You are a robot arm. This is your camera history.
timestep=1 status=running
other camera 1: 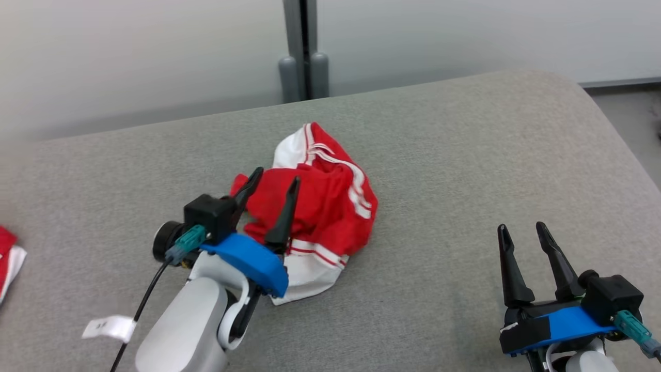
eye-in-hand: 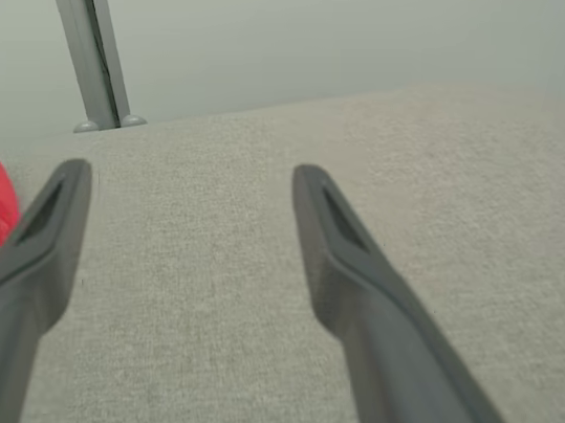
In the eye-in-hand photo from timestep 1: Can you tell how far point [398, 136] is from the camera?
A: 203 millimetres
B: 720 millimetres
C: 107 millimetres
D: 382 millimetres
D

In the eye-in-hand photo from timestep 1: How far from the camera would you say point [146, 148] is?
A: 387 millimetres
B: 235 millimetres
A

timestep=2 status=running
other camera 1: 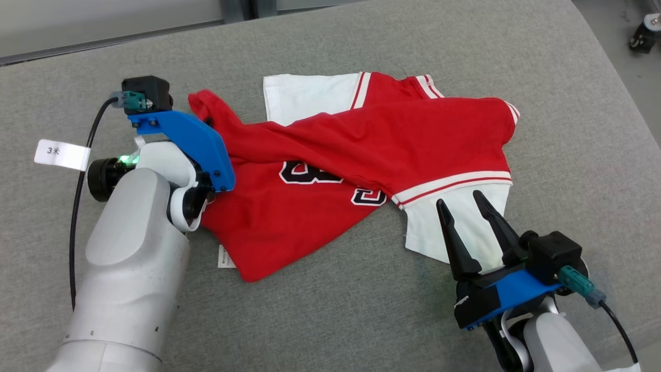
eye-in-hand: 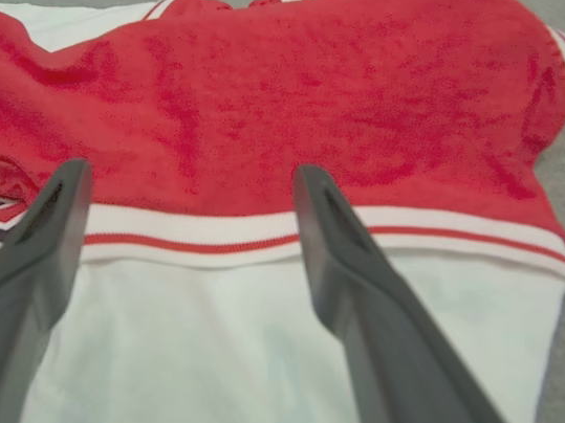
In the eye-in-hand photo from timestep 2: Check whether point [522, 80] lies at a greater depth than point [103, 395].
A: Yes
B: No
A

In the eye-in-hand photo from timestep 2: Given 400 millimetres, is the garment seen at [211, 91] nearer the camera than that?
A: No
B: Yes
B

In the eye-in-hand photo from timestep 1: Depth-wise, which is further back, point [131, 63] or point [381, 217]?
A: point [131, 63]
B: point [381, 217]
A

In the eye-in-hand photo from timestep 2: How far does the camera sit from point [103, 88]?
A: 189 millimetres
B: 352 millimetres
A

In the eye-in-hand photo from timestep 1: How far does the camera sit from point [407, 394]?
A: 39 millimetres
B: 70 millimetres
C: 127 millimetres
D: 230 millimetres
B

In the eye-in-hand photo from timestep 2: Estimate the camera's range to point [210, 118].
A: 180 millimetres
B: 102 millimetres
A

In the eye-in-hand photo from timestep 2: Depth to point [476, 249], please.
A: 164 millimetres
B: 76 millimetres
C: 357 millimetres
A

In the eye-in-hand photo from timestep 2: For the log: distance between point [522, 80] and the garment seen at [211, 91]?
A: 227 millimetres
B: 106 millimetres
B

